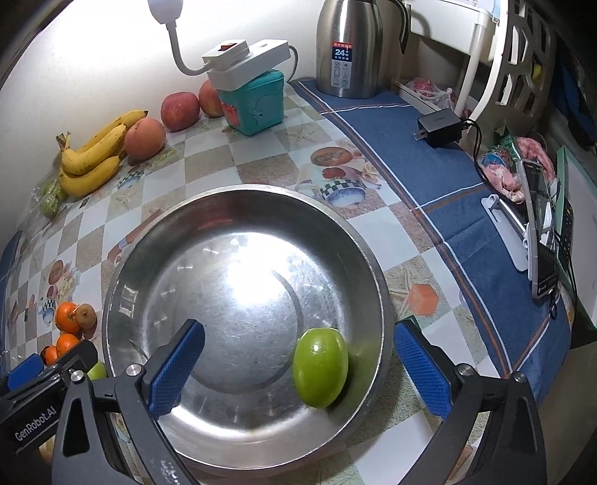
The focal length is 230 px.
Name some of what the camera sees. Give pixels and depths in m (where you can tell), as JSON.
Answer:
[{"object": "steel jug", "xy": [349, 49]}, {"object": "green fruit", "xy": [320, 367], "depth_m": 0.127}, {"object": "charger", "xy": [438, 126], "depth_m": 0.249}, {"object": "steel bowl", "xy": [123, 283], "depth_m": 0.164}]

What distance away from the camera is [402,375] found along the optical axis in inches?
5.81

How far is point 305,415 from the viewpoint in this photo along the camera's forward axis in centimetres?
13.7

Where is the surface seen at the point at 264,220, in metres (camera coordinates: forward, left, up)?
(0.206, 0.030, 0.033)

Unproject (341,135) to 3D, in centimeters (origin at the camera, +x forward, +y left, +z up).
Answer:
(28.2, -6.1, 16.9)

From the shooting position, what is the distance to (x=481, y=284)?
0.176 metres

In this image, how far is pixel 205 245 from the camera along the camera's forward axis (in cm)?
20.6

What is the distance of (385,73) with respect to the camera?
1.291 ft

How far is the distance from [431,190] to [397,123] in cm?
15.8

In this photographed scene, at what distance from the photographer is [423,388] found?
71mm

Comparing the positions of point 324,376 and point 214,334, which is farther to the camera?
point 214,334

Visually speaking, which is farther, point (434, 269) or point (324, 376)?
point (434, 269)

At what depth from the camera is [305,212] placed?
0.189m

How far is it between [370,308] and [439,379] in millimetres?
93

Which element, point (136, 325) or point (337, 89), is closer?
point (136, 325)

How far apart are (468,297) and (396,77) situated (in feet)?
1.772

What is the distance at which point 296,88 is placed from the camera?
1.229 feet

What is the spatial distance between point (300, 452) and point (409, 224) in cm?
21.9
